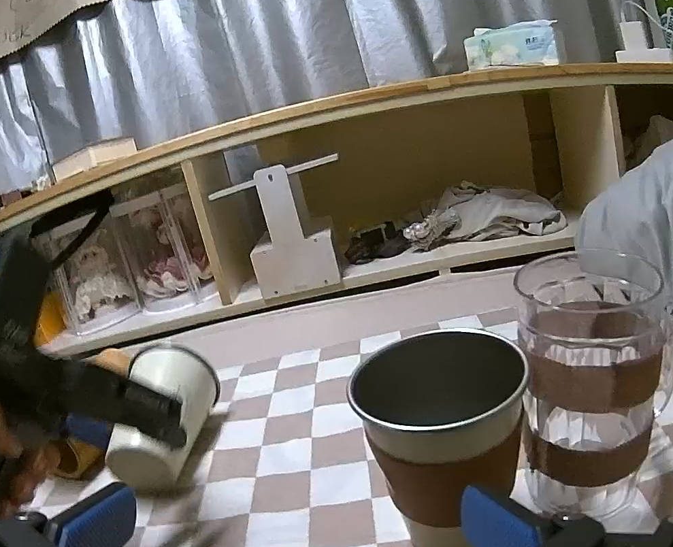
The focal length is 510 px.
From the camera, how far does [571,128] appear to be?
2.920 ft

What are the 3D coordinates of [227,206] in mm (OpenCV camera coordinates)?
(-192, -123, 890)

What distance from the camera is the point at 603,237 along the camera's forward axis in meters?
0.646

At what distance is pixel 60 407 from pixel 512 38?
90.1 cm

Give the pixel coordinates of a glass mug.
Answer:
(595, 379)

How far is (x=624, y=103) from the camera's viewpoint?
0.935 m

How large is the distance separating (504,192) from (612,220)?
0.875 feet

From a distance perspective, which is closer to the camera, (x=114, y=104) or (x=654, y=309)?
(x=654, y=309)

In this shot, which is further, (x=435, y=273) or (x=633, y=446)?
(x=435, y=273)

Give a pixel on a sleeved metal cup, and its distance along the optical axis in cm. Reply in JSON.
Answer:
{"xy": [439, 433], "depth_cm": 18.7}

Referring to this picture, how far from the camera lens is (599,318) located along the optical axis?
196mm

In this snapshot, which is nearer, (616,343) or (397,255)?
(616,343)

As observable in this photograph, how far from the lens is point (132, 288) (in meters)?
0.927

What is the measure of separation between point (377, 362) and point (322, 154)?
2.614ft

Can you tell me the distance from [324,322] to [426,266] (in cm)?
21.4

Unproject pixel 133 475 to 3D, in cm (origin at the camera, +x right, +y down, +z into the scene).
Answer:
(-14.6, 14.2, 32.3)

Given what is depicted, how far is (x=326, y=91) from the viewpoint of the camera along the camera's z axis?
3.335ft

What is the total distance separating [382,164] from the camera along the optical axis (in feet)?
3.270

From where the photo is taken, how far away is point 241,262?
0.901 m
